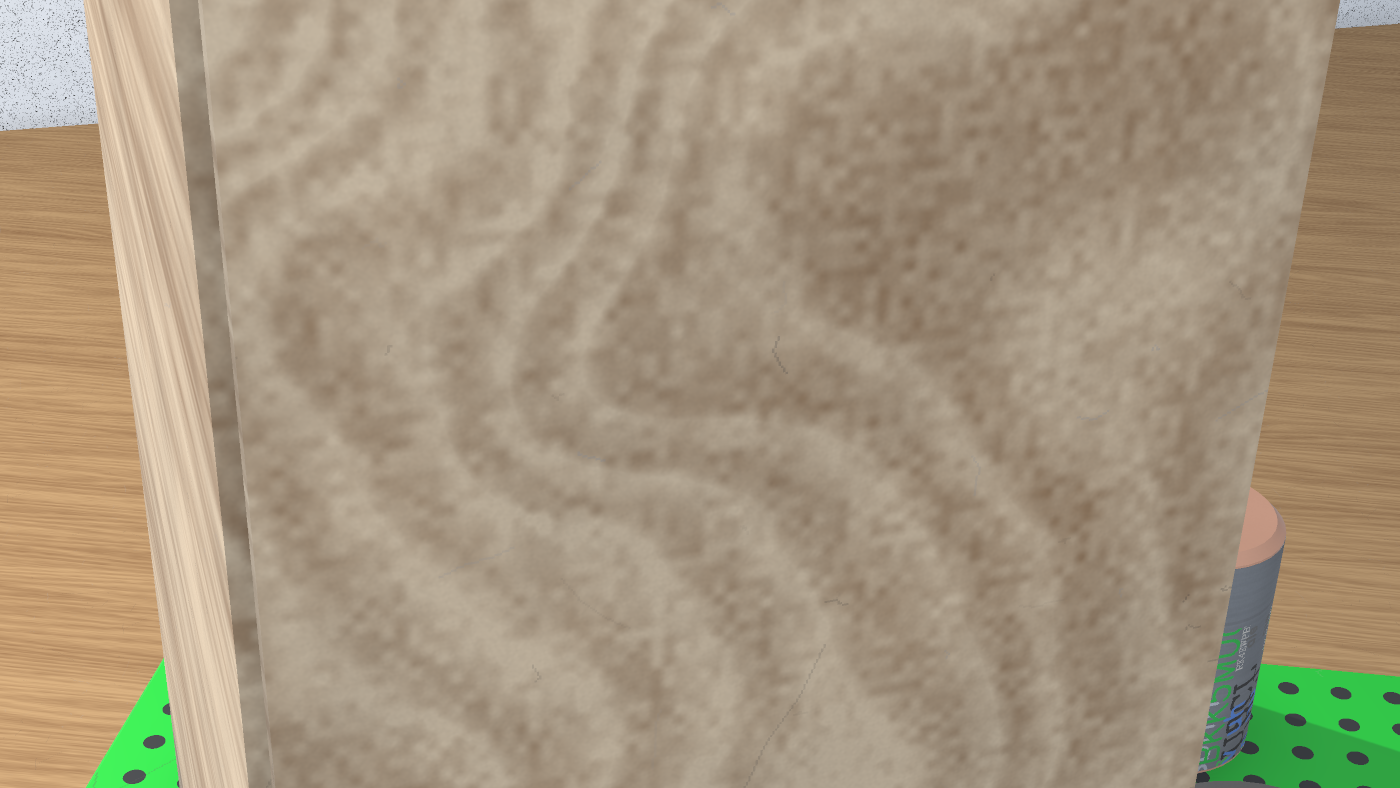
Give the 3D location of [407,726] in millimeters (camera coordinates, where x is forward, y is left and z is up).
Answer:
(307, 44, -51)

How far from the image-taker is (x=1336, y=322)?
3.260 meters

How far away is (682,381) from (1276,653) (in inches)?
90.31

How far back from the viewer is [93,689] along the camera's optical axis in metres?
2.329

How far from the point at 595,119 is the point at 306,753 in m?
0.107

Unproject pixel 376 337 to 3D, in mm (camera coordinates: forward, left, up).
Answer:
(275, 44, 8)

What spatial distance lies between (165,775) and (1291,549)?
2.090 metres

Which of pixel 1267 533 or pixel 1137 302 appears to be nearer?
pixel 1137 302

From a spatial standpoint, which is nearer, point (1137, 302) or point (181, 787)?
point (1137, 302)

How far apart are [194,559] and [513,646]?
97 mm

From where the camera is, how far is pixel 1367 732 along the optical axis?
2.857ft

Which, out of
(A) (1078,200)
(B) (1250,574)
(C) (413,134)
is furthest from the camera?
(B) (1250,574)

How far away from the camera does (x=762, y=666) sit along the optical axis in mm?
325

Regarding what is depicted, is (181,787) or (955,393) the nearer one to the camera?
(955,393)

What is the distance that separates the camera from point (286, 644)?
0.963 feet

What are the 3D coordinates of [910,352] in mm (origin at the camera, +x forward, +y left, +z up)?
(305, -32, 6)

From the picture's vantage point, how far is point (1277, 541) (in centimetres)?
80.2

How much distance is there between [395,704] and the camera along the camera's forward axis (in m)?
0.305

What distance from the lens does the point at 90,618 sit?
245.1 centimetres

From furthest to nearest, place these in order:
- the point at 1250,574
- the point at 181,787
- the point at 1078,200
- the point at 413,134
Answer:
the point at 1250,574 > the point at 181,787 > the point at 1078,200 > the point at 413,134

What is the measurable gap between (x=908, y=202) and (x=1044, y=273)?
0.028 metres

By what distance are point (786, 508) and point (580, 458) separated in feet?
0.118

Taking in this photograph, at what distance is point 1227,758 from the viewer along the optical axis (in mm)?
842
